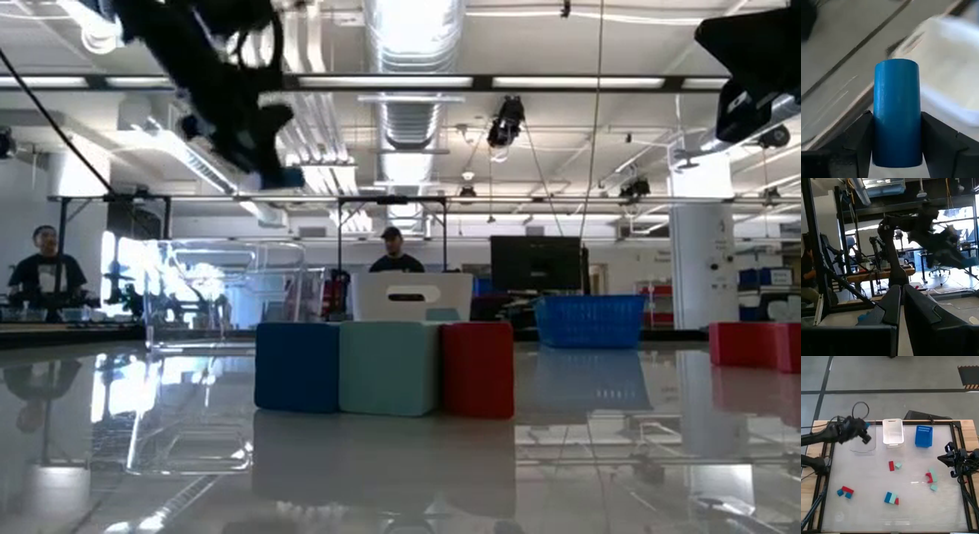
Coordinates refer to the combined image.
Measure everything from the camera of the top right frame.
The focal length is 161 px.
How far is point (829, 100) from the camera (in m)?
1.47
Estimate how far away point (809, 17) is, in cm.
198.4
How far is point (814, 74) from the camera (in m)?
1.69
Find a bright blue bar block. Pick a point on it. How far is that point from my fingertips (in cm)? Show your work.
Where the fingertips would meet: pixel (896, 118), depth ~ 11.0 cm
Bright blue bar block: pixel (896, 109), depth ~ 9.1 cm
Ahead = object depth - fingertip depth = 9.1 - 11.0 = -1.9 cm
Right of the fingertips ~ -0.2 cm
Down from the fingertips ~ -0.9 cm
Total distance = sqrt(ahead**2 + right**2 + down**2) = sqrt((-1.9)**2 + (-0.2)**2 + (-0.9)**2) = 2.1 cm
